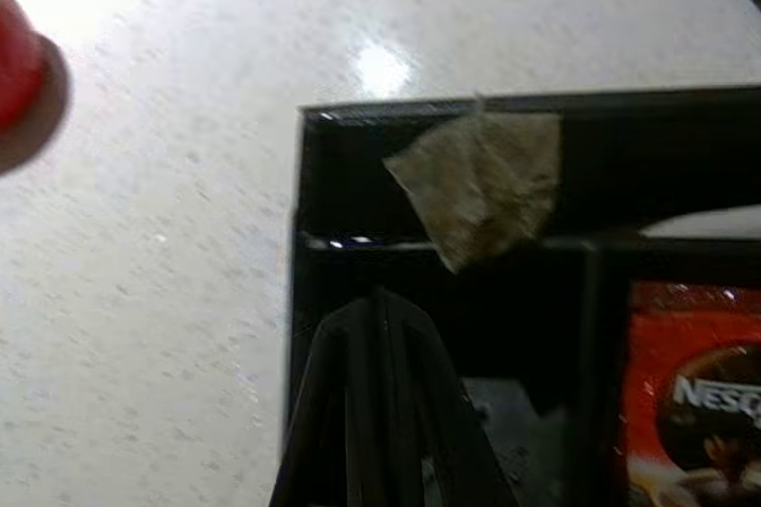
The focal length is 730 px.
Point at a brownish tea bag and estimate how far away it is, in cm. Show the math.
Location: (482, 183)
Endpoints: (420, 221), (560, 137)
Span in the image = sqrt((560 - 420)**2 + (221 - 137)**2) = 163 px
Actual span ~ 4.0 cm
Depth = focal length * actual span / span in the image = 730 * 4.0 / 163 = 17.9 cm
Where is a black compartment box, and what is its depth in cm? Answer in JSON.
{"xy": [605, 111], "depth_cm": 18.3}
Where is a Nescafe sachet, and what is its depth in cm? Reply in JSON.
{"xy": [753, 415], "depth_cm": 19.8}
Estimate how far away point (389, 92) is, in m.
0.301
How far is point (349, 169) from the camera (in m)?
0.202
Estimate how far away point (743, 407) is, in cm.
19.9
